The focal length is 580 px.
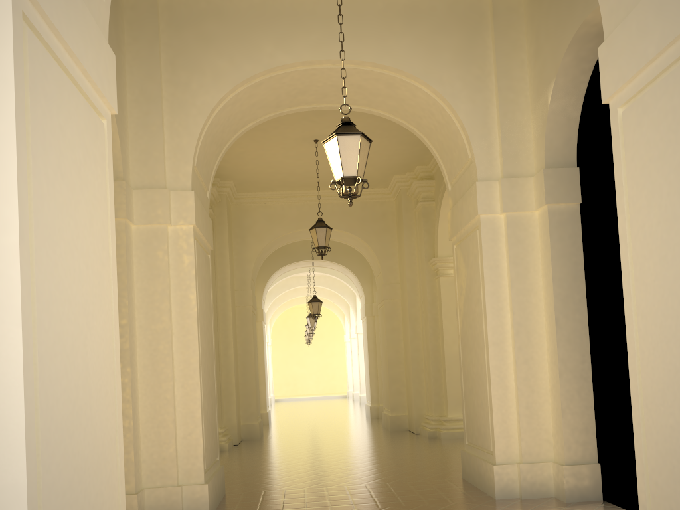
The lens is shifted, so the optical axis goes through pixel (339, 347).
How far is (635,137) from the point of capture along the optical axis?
3992 millimetres

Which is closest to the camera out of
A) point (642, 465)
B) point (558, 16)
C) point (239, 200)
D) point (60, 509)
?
point (60, 509)

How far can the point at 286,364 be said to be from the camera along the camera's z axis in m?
42.1

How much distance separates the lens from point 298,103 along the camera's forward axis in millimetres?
8437

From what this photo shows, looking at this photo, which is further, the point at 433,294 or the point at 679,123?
the point at 433,294

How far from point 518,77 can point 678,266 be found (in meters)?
4.79

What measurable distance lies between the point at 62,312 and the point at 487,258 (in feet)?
18.2

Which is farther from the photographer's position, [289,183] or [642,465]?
[289,183]

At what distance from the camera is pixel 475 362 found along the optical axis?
789 cm

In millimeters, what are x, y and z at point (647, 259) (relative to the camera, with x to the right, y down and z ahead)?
(2077, -593, 3925)

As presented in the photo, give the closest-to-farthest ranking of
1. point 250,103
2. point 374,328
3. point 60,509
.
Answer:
point 60,509, point 250,103, point 374,328

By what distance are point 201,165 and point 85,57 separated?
4.26 metres

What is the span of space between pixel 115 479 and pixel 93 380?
0.72 m

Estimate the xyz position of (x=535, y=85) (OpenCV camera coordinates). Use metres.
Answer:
(2.42, -3.25, 7.20)

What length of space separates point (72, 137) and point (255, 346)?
12971 millimetres

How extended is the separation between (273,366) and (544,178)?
3598cm

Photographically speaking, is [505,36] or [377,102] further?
[377,102]

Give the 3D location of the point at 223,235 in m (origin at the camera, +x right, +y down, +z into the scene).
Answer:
(-2.94, -2.83, 14.65)

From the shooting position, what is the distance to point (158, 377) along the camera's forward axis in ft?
22.7

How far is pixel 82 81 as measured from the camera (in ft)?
11.6

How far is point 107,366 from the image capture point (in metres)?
3.72

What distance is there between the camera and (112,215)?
3.98 meters

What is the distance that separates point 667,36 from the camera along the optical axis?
3554 mm
